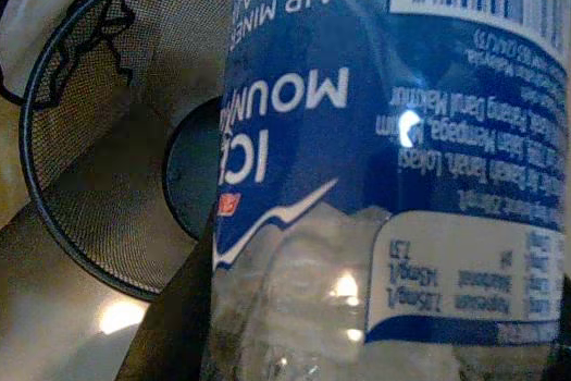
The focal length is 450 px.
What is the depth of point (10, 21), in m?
0.29
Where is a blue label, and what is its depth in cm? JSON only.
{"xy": [399, 42], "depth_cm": 5.9}
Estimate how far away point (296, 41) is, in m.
0.06
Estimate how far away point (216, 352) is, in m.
0.06
